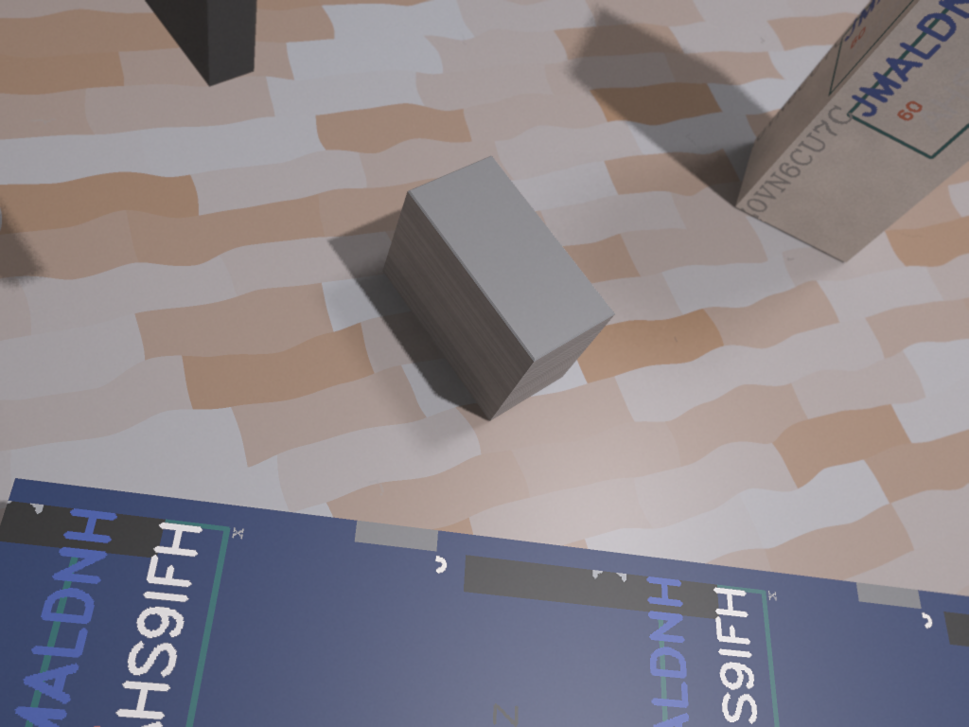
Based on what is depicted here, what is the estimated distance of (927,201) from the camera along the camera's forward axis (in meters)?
0.338

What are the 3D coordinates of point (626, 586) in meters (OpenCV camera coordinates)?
(0.034, 0.053, 0.199)

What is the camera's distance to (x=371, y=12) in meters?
0.300

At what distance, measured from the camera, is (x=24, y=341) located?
217 millimetres

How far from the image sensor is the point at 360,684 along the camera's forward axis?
0.174m

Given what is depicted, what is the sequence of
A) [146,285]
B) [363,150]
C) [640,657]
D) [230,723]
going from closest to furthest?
[230,723], [640,657], [146,285], [363,150]

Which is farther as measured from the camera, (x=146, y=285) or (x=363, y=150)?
(x=363, y=150)

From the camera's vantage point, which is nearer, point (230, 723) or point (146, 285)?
point (230, 723)

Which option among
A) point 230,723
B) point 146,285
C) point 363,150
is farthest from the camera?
point 363,150

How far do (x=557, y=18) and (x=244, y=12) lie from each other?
0.743 ft

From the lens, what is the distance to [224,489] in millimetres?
215

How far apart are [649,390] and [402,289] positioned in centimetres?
8.3

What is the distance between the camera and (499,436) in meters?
0.242

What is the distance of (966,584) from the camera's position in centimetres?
26.3

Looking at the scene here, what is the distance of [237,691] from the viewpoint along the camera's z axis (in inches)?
6.58

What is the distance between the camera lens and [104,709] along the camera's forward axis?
0.160 metres

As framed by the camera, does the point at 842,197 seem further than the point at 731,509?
Yes

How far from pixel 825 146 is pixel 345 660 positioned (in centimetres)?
21.5

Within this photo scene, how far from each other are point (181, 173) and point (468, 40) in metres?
0.119

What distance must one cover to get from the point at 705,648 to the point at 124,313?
172mm

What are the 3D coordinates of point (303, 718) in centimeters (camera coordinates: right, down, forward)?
(-3.6, 7.1, 16.8)

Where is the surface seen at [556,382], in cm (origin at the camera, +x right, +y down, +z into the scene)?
(2.2, 0.6, 25.5)

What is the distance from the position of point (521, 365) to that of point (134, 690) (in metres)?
0.112
